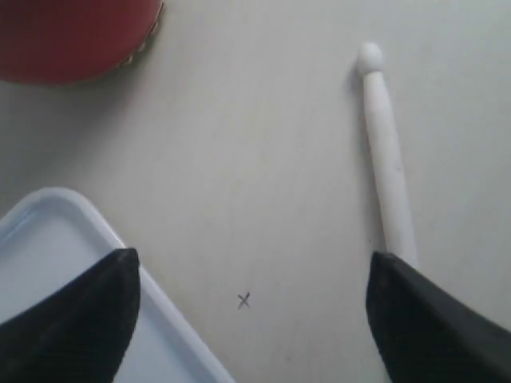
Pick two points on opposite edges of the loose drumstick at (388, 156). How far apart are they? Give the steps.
Actual size: about 1.6 cm
Edge pixels: (371, 159), (401, 154)
Size in pixels = sqrt((401 - 371)^2 + (159 - 154)^2) = 30 px
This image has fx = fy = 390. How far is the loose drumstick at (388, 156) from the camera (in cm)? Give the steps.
Distance from the camera = focal length * actual size / size in pixels = 390 * 1.6 / 30 = 20.8 cm
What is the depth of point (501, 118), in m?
0.21
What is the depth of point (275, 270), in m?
0.22
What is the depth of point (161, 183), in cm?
23.4
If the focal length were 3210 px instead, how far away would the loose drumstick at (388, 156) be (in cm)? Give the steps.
Distance from the camera = focal length * actual size / size in pixels = 3210 * 1.6 / 30 = 171.2 cm
